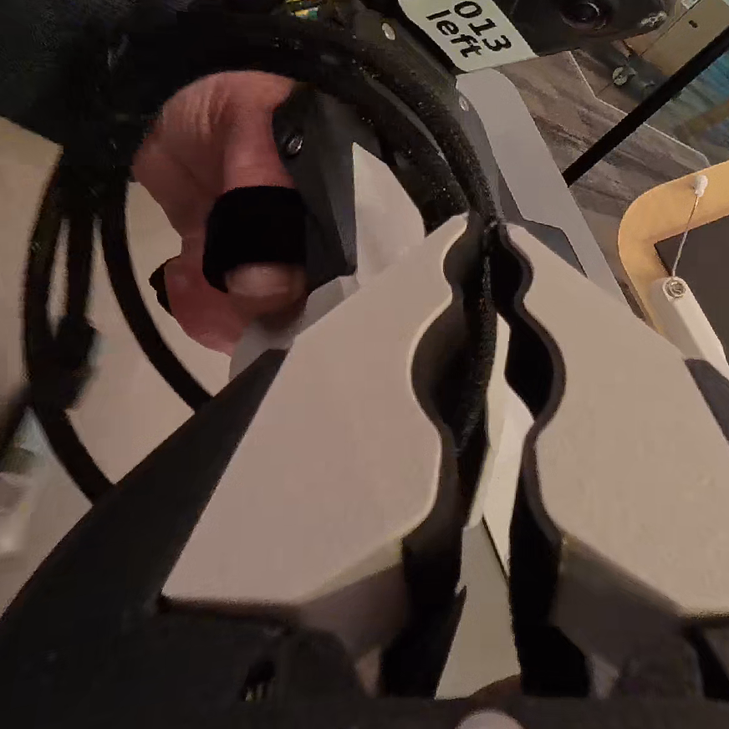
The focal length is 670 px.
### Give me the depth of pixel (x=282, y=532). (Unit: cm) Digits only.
7

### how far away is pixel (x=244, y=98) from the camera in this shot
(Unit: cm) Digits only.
20

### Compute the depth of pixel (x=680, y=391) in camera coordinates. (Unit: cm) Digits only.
8

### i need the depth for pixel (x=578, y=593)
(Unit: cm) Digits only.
7

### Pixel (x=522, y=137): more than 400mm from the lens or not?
yes

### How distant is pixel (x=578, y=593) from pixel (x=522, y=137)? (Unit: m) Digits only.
0.80

